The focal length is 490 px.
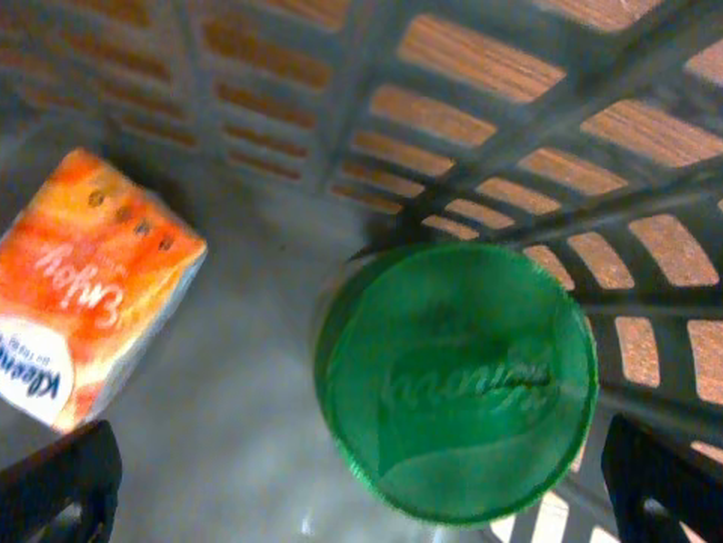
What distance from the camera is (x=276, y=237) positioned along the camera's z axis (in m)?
0.185

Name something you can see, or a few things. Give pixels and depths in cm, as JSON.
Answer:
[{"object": "green lid", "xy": [454, 383], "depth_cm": 11.4}, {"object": "orange tissue pack", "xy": [71, 302], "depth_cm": 15.2}]

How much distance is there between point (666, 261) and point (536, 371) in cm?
4.0

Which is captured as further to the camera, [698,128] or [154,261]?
[154,261]

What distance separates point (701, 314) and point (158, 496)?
0.184 metres

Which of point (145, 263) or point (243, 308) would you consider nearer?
point (145, 263)

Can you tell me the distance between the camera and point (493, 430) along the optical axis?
0.114 meters

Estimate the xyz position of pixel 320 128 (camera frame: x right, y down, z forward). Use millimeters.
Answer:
(-11, -36, 125)

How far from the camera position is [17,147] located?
16.9 centimetres

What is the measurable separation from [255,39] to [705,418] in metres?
0.132

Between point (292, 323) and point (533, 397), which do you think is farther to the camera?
point (292, 323)

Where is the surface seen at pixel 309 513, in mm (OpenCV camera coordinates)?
(-20, 94, 188)

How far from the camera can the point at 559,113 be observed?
0.088 meters

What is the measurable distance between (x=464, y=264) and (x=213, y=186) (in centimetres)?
10.6

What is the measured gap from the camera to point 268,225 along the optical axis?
0.184m

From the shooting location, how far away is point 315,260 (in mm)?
188

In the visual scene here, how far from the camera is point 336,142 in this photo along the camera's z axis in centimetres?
13.0

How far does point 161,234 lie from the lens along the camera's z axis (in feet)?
0.521
